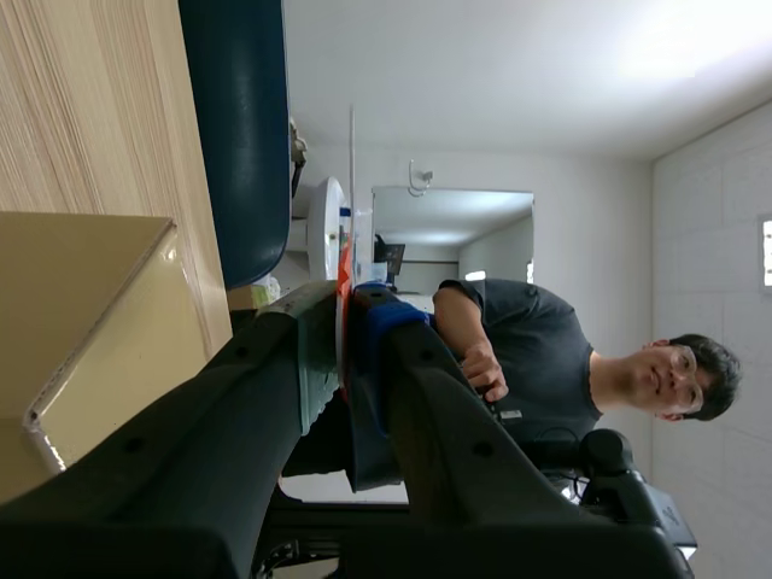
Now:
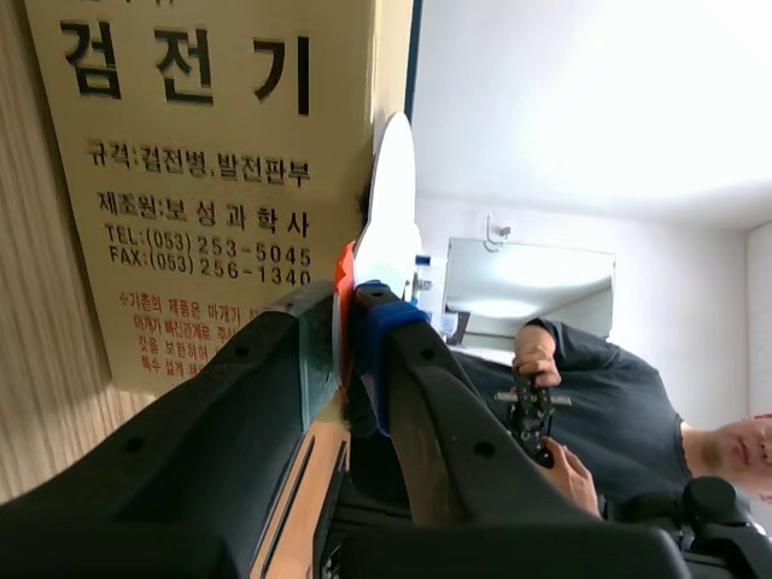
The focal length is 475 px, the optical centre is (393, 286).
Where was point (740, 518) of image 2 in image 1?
[623, 466]
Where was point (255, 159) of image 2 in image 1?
out of view
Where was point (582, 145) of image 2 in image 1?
[494, 89]
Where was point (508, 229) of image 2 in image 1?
[430, 174]
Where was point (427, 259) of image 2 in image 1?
[351, 211]
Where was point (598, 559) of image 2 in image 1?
on the gripper
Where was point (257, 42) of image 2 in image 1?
out of view
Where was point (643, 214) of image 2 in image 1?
[558, 149]
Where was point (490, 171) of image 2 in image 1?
[406, 117]
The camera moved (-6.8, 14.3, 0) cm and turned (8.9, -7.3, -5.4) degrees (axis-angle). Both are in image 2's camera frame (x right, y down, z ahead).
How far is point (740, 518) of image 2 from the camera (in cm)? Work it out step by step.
Match in image 1: (623, 466)
Lens distortion: small
With the camera's turn undone = (623, 466) rotated by (-8.9, 7.3, 5.4) degrees = (702, 603)
Shift in y = 603 - 518 = 85 px
Pixels from centre = 603 - 286 = 317 px
Depth = (focal length · move down - pixels from centre · move ahead) / shift = (475 · 14.3 - 317 · 0) / 85 = (6792.5 - 0) / 85 = 6792.5 / 85 = 79.9 cm
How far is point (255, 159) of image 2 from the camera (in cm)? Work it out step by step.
Match in image 1: out of view, so can't triangulate
Depth ≈ 14.3 cm
